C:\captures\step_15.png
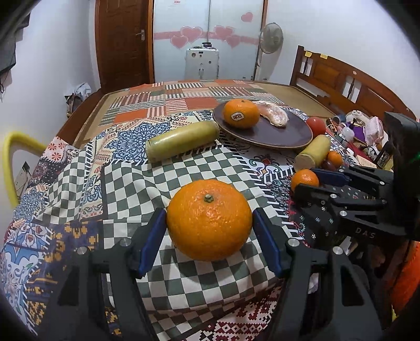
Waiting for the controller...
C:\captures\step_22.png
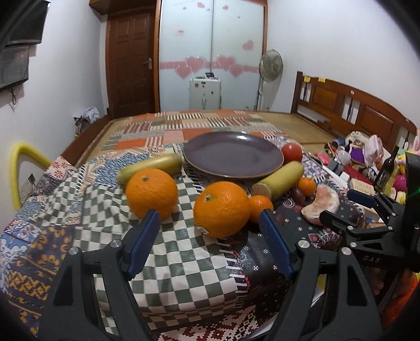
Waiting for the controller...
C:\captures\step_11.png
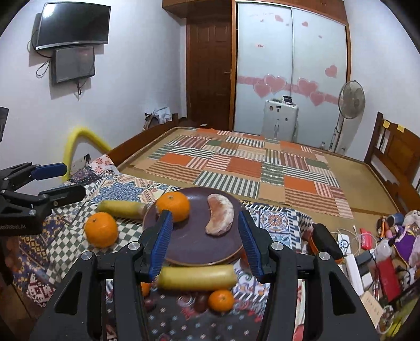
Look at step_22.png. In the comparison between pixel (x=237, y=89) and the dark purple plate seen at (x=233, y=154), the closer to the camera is the dark purple plate seen at (x=233, y=154).
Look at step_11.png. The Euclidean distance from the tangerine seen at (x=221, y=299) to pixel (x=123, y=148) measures 36 inches.
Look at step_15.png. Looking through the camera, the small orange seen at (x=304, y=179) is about 6 inches away.
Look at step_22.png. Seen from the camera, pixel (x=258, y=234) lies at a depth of 7 inches.
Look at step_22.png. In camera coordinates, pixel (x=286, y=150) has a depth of 12 inches.
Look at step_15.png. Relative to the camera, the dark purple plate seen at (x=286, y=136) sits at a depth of 10 inches.
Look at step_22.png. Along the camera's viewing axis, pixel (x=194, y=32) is 60 inches out.
